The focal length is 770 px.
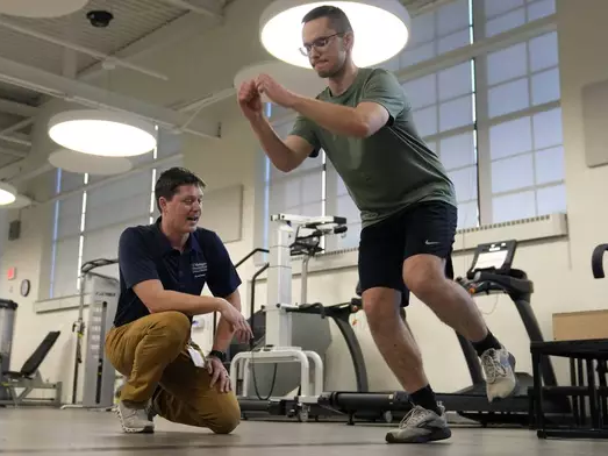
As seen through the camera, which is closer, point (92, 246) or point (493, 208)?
point (493, 208)

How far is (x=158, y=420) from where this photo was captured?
4.19m

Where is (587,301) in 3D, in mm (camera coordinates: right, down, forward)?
(1929, 502, 5305)

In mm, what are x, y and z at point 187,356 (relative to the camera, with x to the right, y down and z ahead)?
(-419, 463, 2764)

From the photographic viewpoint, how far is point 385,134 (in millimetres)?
2413

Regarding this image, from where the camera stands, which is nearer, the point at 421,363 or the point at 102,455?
the point at 102,455

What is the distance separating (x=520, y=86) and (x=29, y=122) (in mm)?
8457

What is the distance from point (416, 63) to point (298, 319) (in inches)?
103

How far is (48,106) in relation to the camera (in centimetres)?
1193

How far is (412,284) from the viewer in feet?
7.48

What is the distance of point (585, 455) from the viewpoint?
6.12ft

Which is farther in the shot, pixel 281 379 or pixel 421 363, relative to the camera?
pixel 281 379

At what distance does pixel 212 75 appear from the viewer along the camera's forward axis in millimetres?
9064

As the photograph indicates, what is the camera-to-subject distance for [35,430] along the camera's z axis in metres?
2.77

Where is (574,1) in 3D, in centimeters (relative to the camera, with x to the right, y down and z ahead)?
(202, -169, 583)

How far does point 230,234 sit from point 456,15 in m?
3.30

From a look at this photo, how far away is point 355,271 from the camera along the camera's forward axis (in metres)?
6.93

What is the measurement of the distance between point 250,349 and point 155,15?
15.7 ft

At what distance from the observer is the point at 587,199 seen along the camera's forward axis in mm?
5447

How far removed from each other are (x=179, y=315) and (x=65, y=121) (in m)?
4.06

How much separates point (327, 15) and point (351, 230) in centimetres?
505

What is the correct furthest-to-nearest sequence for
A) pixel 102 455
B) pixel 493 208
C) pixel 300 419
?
pixel 493 208 → pixel 300 419 → pixel 102 455

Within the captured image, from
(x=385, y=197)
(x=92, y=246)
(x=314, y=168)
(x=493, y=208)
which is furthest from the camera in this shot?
(x=92, y=246)
